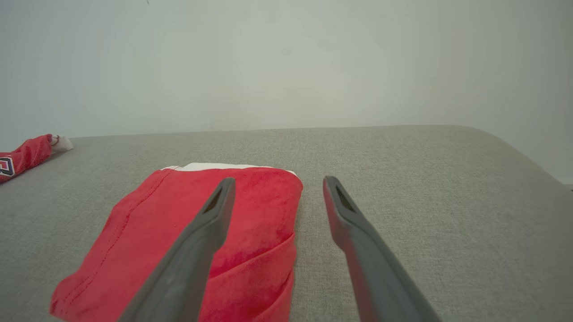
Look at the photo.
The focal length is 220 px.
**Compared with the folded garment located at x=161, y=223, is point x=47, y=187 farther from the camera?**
yep

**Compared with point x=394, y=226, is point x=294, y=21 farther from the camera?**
yep

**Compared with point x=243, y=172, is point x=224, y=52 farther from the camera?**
yep

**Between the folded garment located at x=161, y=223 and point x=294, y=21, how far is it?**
18.6 inches

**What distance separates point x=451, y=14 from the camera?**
16.9 inches

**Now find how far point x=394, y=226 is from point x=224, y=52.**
20.0 inches

